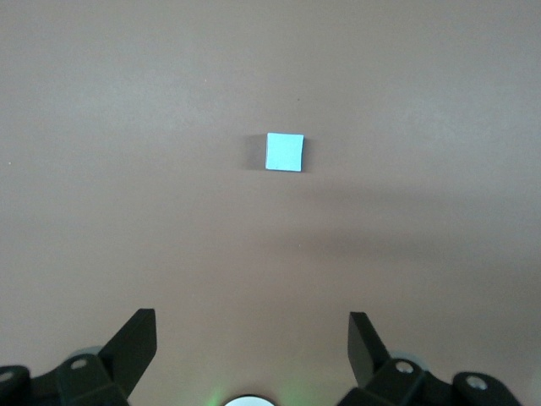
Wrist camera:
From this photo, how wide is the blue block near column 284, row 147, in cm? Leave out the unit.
6
